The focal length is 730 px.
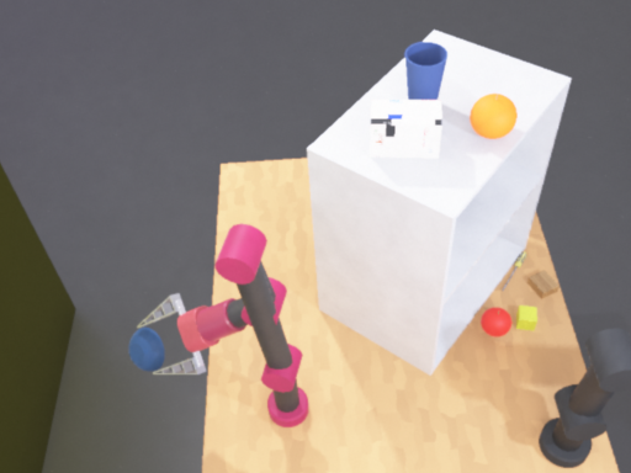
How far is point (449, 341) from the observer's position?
1.601 m

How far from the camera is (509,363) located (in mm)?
1571

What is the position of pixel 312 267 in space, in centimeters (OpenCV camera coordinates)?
(-0.8, 7.6, 176.8)

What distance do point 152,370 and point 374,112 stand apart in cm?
68.7

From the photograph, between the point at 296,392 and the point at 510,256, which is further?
the point at 510,256

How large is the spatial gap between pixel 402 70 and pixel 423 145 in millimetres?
252

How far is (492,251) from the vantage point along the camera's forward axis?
5.775 feet

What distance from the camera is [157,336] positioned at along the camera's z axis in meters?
1.466

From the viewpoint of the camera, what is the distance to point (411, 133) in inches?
48.78

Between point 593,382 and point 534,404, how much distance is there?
297mm

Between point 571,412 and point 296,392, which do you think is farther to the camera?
point 296,392

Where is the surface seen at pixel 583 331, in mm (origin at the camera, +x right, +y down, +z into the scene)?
(885, 316, 2439)

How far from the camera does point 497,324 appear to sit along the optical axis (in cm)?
157.5

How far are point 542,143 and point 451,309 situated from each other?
1.354 feet

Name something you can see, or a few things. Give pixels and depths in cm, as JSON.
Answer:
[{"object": "block", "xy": [542, 285], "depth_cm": 167.3}, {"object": "cup", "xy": [422, 75], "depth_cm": 128.1}, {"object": "bowl", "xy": [147, 350], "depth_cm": 145.2}]

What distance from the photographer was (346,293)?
1558mm

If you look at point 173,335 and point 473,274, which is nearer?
point 473,274

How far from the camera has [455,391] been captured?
60.42 inches
